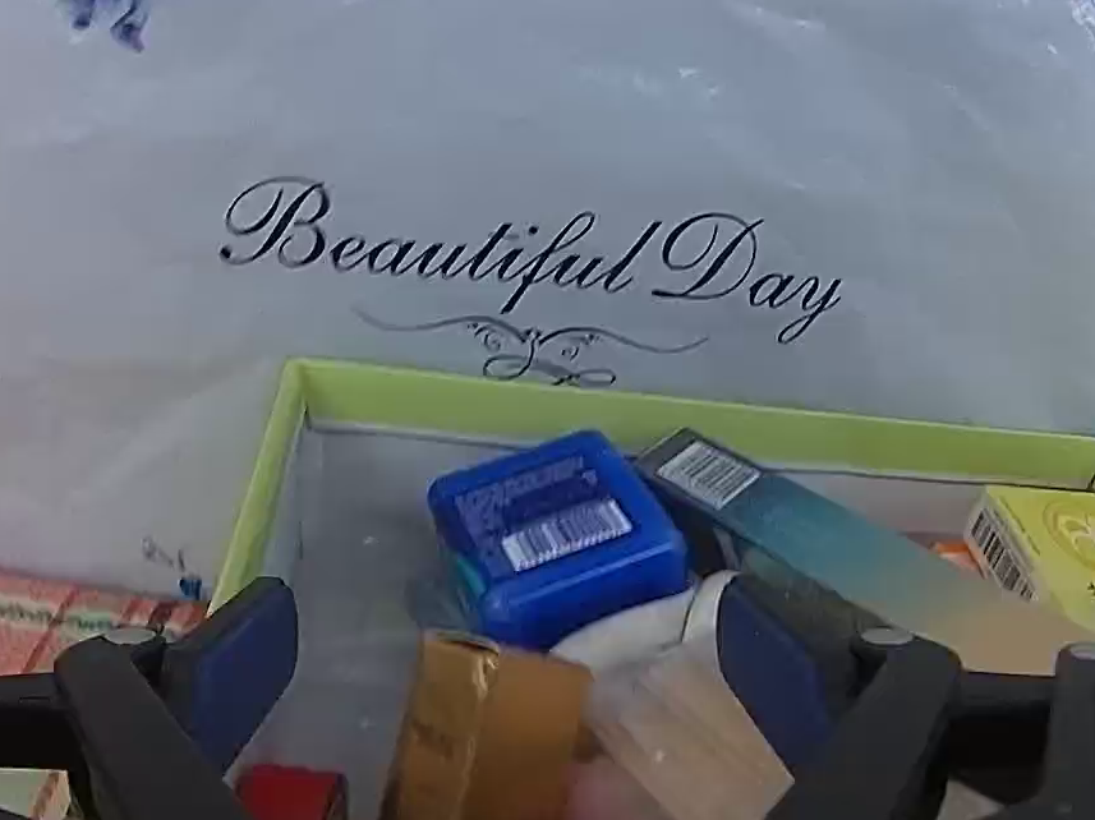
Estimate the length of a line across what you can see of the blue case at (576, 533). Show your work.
Actual size ≈ 5.3 cm
Opposite edges: (458, 575), (658, 504)
Size in pixels = √((658 - 458)² + (575 - 504)²) = 212 px
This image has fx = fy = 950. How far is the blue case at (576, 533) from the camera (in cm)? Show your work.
Distance = focal length · actual size / size in pixels = 950 · 5.3 / 212 = 23.8 cm
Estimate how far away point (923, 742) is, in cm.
7.3
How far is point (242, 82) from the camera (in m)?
0.23
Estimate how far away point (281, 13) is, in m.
0.22
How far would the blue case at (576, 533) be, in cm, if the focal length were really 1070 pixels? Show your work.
Distance = focal length · actual size / size in pixels = 1070 · 5.3 / 212 = 26.8 cm
